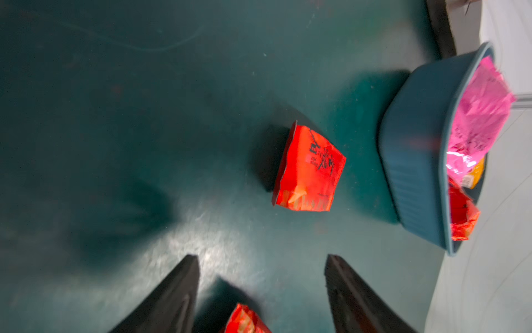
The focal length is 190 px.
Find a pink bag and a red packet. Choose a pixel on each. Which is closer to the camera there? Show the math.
Pink bag: pixel (483, 111), depth ≈ 17.9 cm
Red packet: pixel (311, 168), depth ≈ 13.5 cm
Depths: 13.5 < 17.9
Closer: red packet
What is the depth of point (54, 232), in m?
0.083
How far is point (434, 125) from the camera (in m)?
0.164
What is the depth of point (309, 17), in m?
0.141
